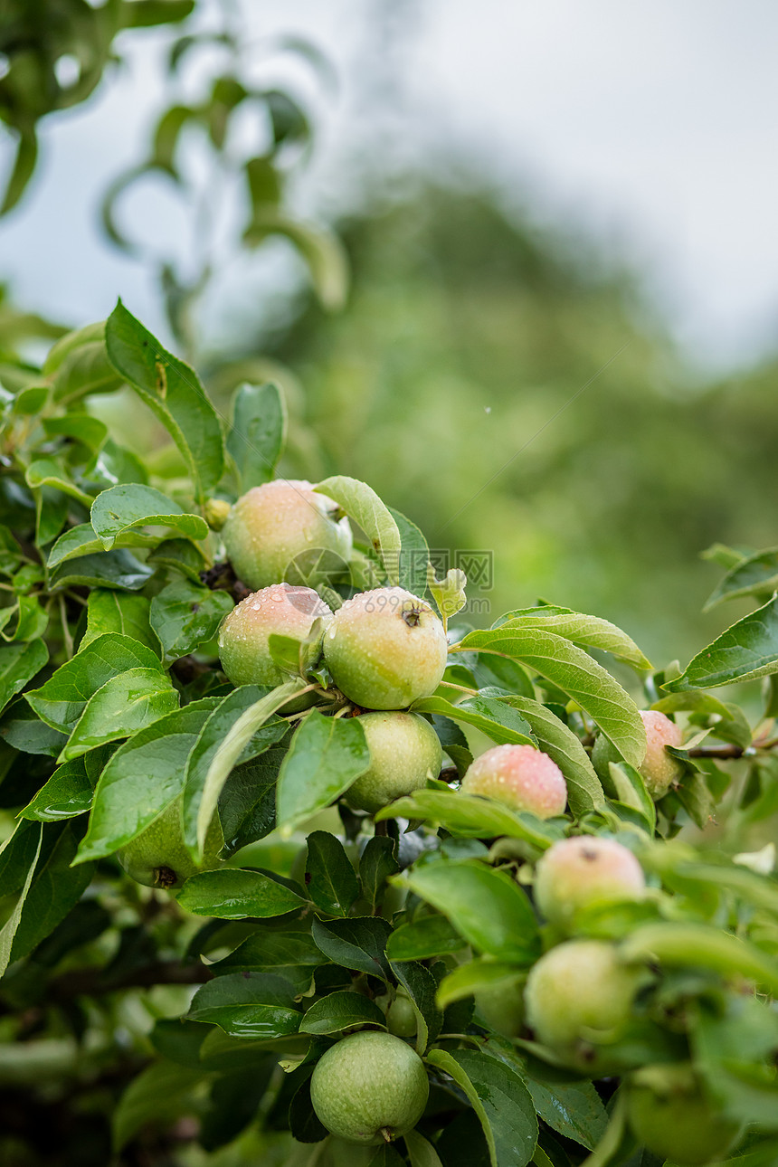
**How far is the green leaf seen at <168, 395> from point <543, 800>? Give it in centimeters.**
21.2 cm.

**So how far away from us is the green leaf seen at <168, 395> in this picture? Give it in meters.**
0.437 m.

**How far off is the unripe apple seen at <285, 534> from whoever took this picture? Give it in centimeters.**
41.3 cm.

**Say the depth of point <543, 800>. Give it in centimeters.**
33.4 cm.

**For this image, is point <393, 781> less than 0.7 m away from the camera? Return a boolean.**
True

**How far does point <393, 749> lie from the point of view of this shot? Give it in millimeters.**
350 mm.

